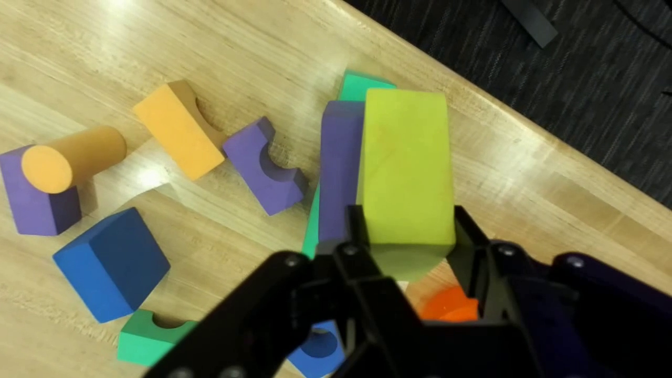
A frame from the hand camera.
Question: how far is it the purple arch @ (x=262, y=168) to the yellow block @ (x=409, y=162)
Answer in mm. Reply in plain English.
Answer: The estimated distance from the yellow block @ (x=409, y=162) to the purple arch @ (x=262, y=168) is 189 millimeters.

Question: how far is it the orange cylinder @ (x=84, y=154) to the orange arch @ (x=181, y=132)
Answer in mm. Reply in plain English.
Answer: The estimated distance from the orange arch @ (x=181, y=132) to the orange cylinder @ (x=84, y=154) is 78 millimeters.

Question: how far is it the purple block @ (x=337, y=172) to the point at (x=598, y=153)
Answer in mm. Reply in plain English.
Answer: The estimated distance from the point at (x=598, y=153) to the purple block @ (x=337, y=172) is 1523 millimeters.

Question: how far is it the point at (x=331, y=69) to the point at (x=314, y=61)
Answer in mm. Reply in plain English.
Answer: The estimated distance from the point at (x=314, y=61) to the point at (x=331, y=69) is 16 millimeters.

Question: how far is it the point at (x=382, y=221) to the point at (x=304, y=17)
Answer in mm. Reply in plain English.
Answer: The estimated distance from the point at (x=304, y=17) to the point at (x=382, y=221) is 233 millimeters.

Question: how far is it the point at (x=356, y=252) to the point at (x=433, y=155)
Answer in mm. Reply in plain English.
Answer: The estimated distance from the point at (x=433, y=155) to the point at (x=356, y=252) is 65 millimeters.

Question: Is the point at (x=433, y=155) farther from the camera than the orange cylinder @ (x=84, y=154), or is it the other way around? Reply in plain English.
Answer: When the point at (x=433, y=155) and the orange cylinder @ (x=84, y=154) are compared by camera distance, the farther is the orange cylinder @ (x=84, y=154).

